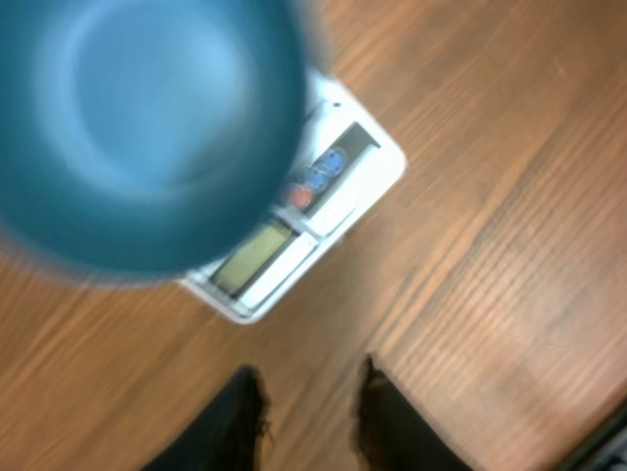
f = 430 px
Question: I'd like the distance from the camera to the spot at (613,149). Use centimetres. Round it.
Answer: 29 centimetres.

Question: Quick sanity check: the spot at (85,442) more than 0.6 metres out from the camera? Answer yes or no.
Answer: No.

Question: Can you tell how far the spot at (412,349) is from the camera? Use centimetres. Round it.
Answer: 32 centimetres.

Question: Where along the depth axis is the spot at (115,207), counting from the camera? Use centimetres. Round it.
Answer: 23 centimetres.

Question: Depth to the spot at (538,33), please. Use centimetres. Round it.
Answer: 27 centimetres.

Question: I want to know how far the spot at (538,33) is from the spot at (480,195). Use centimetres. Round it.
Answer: 11 centimetres.

